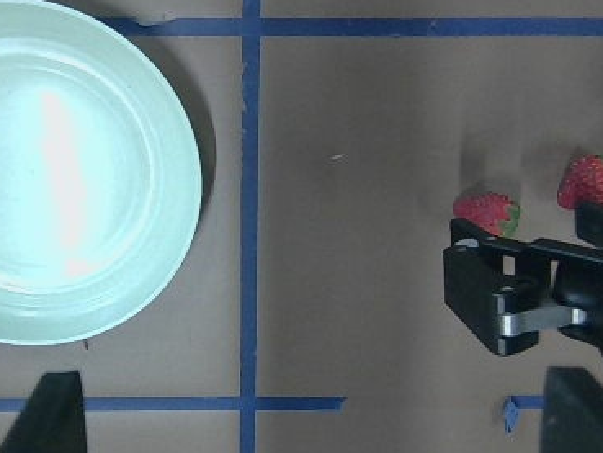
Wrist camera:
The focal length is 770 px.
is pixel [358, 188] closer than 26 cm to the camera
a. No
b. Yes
a.
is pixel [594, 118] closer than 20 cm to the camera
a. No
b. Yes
a.
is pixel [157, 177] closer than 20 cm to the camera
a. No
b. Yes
a.
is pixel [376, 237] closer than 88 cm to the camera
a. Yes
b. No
a.
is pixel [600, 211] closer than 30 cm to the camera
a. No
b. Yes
a.
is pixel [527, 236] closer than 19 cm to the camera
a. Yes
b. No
b.
